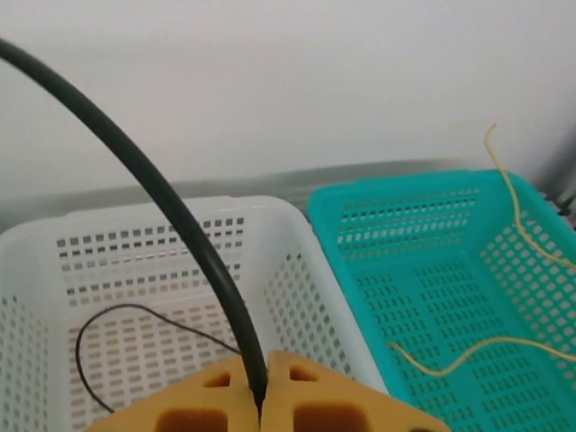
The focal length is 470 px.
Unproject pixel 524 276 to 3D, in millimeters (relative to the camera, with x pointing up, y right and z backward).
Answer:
(-65, 252, -520)

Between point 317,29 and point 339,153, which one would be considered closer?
point 317,29

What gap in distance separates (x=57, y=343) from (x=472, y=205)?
1.478ft

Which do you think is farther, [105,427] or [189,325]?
[189,325]

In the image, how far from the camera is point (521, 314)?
522mm

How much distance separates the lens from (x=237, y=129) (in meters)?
0.491

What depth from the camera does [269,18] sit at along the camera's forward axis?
15.97 inches

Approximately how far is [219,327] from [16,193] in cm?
25.2

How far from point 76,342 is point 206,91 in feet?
0.847

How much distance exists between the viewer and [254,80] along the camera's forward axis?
0.450 meters

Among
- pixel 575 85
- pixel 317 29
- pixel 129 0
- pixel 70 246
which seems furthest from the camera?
pixel 575 85

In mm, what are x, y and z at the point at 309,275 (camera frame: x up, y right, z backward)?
(-51, 17, -406)

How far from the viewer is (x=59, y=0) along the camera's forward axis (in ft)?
1.115

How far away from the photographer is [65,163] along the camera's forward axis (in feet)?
1.492

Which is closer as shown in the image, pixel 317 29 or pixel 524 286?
pixel 317 29

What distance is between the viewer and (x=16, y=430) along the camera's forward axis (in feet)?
0.998

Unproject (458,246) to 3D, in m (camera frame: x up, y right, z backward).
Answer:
(-0.036, 0.202, -0.574)

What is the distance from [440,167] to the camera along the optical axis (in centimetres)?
65.3

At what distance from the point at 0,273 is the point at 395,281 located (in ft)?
1.277

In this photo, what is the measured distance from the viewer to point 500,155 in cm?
67.6

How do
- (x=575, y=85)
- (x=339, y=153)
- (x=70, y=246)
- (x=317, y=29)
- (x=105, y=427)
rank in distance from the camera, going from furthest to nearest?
(x=575, y=85)
(x=339, y=153)
(x=317, y=29)
(x=70, y=246)
(x=105, y=427)

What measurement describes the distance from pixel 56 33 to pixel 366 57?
0.944 ft

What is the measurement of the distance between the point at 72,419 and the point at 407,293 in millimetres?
350
